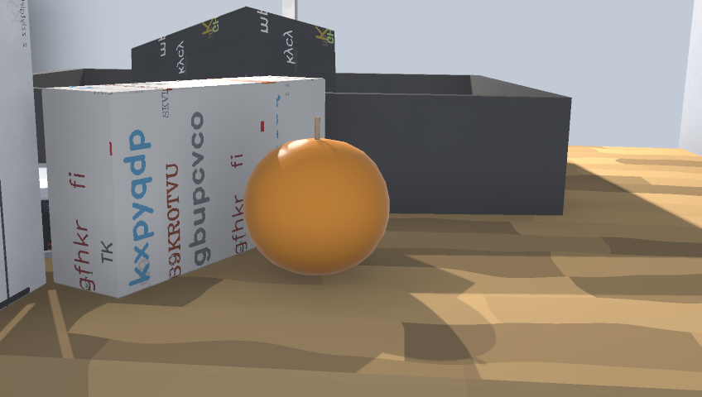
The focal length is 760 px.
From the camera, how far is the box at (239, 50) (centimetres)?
55.9 centimetres

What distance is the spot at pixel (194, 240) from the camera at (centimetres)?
35.5 centimetres

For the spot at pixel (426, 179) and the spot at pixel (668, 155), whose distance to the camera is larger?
The spot at pixel (668, 155)

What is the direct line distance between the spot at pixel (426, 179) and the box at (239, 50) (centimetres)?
17.9 centimetres

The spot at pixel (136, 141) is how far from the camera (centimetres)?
31.6 centimetres

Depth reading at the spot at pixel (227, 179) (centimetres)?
37.1 centimetres

